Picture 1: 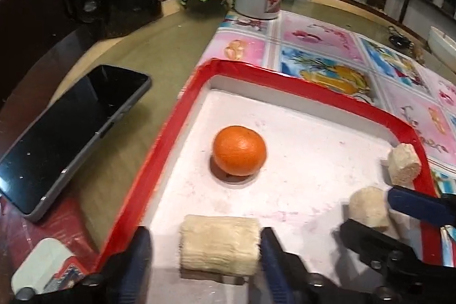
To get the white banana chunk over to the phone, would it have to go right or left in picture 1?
Left.
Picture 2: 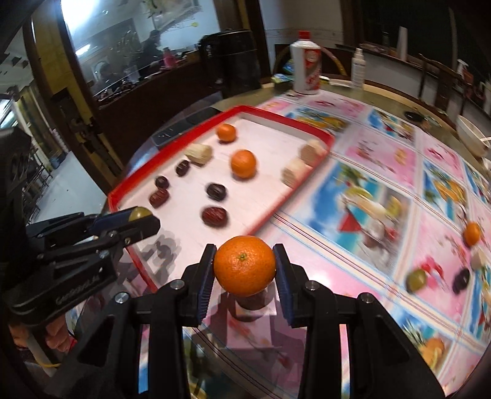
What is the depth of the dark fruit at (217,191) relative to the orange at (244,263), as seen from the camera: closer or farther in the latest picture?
Farther.
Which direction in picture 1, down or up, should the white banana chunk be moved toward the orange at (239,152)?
Up.
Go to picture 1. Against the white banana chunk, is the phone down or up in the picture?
Up.
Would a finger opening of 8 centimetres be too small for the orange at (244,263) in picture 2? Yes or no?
No.
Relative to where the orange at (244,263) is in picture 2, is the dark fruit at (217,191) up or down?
Up.
